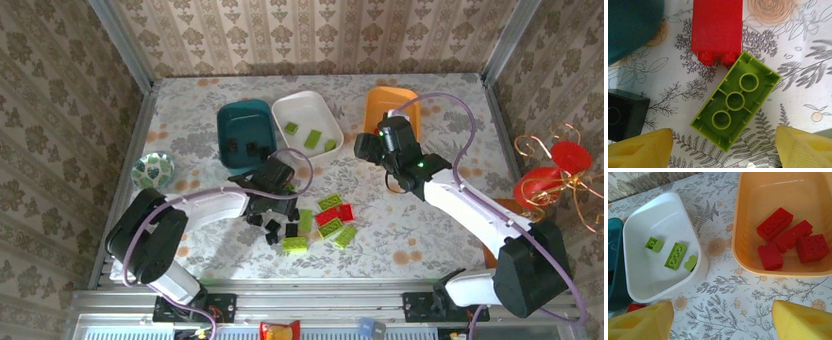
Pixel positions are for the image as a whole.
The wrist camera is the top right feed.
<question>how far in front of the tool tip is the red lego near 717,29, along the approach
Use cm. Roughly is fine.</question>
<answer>approximately 2 cm</answer>
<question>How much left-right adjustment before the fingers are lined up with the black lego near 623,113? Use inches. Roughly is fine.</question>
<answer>left: 3 in</answer>
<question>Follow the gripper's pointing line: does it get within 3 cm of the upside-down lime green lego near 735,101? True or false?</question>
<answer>true</answer>
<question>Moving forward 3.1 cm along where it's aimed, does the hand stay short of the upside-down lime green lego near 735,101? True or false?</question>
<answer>false</answer>
